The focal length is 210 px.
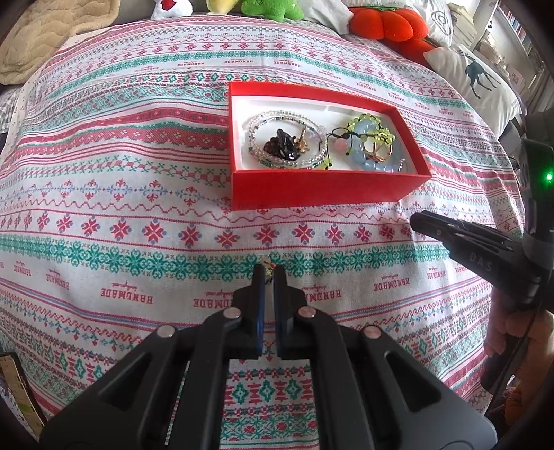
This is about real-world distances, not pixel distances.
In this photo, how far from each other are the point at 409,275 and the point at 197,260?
0.616ft

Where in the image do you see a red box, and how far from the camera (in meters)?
[325, 189], 0.155 meters

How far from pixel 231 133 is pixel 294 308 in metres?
0.113

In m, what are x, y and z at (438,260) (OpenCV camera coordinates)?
(0.193, 0.047, 0.181)

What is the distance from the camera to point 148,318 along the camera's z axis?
0.389ft

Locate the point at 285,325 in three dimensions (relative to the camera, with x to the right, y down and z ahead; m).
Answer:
(0.007, 0.040, 0.073)

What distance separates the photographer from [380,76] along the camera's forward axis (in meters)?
0.295

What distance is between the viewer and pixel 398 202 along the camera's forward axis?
20.1 centimetres

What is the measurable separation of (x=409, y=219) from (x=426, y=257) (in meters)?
0.046

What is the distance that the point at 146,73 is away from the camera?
197mm

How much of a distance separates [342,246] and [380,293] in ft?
0.175

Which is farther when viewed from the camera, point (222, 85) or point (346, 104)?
point (222, 85)

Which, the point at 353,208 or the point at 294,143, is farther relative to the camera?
the point at 353,208

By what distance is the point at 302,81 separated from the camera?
0.247 metres

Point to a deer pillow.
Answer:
(477,79)

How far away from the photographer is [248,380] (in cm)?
11.3

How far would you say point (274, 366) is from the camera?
120 millimetres

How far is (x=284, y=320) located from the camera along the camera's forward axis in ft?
0.247
